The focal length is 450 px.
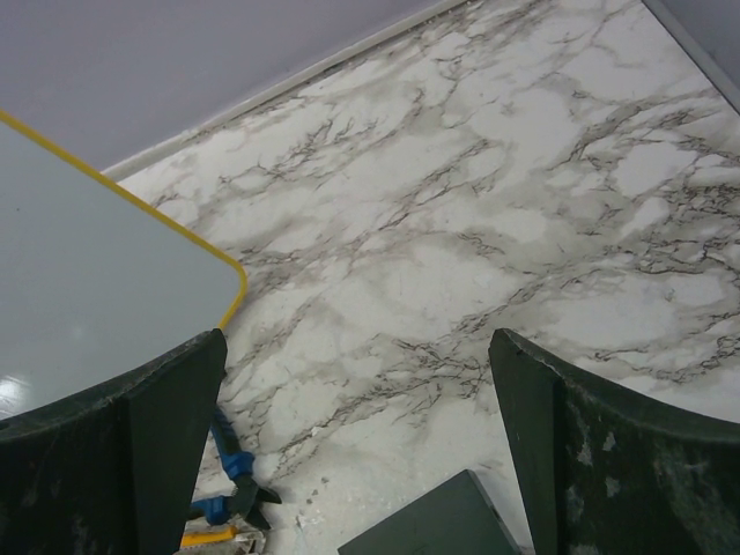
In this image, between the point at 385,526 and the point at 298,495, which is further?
the point at 298,495

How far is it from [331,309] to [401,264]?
0.239 ft

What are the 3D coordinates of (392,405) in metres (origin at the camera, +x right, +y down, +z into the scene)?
(0.014, 0.093, 0.341)

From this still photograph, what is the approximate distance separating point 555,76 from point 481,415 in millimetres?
308

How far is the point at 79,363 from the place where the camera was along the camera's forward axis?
0.351m

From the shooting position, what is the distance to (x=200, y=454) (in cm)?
12.9

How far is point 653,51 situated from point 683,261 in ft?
0.654

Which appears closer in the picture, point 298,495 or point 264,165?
point 298,495

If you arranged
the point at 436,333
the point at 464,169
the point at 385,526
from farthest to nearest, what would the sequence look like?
the point at 464,169 → the point at 436,333 → the point at 385,526

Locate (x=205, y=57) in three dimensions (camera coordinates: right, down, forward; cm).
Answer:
(-19.9, -26.4, 53.0)

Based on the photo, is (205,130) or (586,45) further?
(205,130)

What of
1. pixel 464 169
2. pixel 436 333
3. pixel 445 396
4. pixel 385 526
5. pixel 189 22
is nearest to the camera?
pixel 385 526

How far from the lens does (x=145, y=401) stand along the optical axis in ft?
0.327

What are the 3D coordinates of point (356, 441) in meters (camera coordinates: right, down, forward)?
(-0.013, 0.120, 0.340)

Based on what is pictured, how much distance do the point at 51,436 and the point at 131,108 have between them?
60.9 cm

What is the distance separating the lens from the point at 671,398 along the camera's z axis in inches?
10.89

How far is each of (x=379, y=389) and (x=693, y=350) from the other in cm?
21.2

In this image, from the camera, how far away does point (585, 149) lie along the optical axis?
367 millimetres

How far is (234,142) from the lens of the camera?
54.7 cm

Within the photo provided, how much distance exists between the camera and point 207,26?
49.9cm

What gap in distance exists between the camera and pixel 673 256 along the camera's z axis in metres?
0.309

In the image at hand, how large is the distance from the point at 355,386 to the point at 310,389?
4.0 centimetres

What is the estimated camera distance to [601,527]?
0.081m
